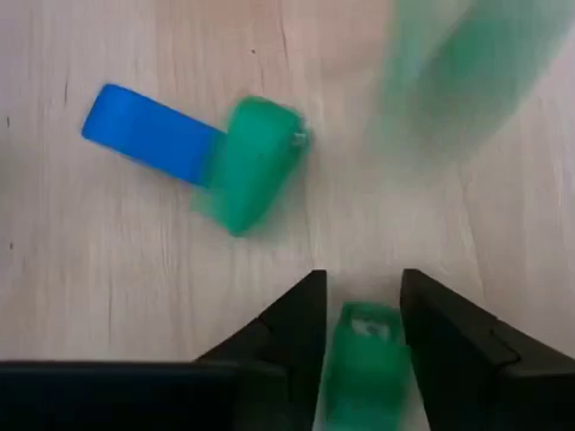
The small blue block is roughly 0.017 metres across.
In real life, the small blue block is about 0.035 metres long.
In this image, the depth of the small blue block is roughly 0.106 metres.
